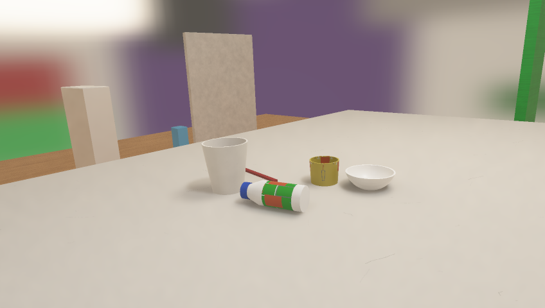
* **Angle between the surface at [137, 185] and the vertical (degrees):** 90°
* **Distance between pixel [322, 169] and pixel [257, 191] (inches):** 6.2 in
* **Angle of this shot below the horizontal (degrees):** 14°
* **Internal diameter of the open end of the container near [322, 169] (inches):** 2.2 in
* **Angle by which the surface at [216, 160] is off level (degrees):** 82°
